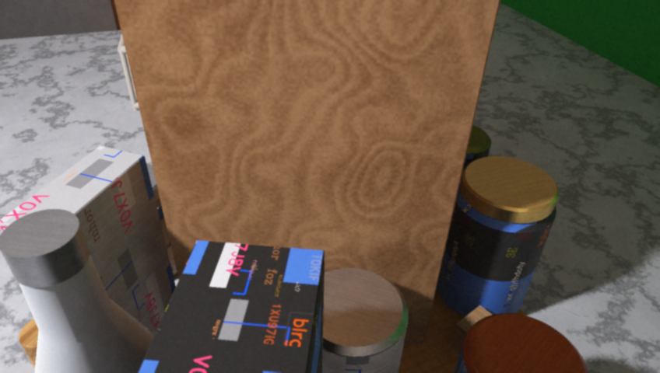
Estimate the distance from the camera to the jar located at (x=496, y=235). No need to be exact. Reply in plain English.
Maybe 39 cm.
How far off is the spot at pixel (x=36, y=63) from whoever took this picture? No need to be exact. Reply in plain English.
90 cm, roughly.
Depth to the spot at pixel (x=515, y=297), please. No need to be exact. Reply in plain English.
Somewhere near 44 cm.
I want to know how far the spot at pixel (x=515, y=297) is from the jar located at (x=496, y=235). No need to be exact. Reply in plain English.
Straight line: 8 cm.
